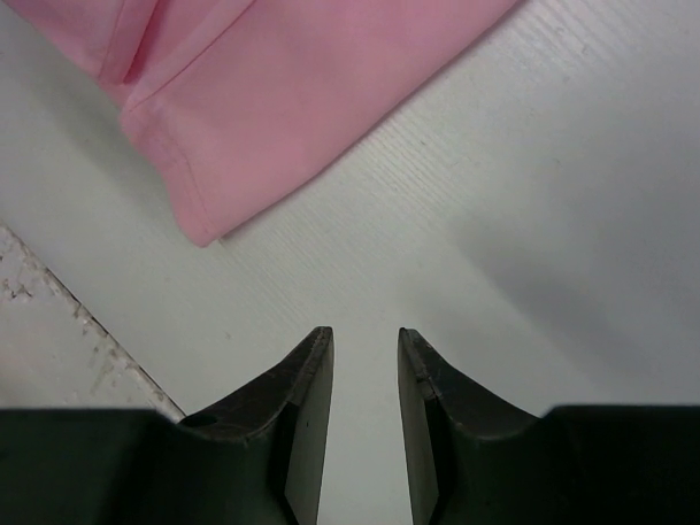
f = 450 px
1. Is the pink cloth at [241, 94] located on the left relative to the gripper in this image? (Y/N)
Y
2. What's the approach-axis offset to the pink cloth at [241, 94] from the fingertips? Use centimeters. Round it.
About 13 cm
